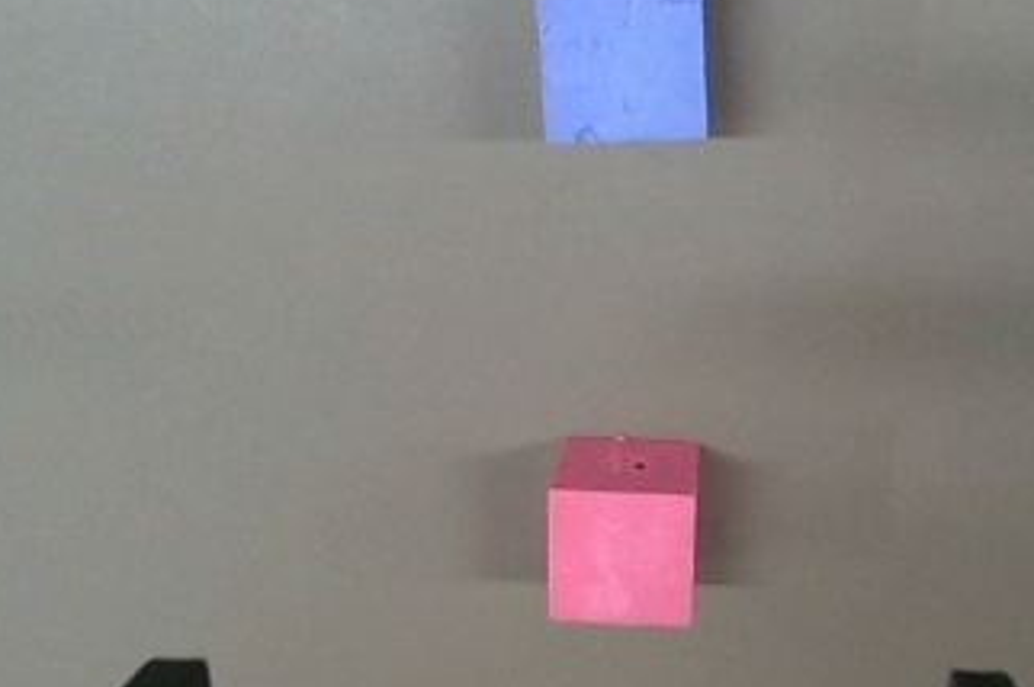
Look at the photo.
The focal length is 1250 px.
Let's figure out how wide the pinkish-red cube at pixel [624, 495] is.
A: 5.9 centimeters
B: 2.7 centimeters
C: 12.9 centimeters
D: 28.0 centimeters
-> A
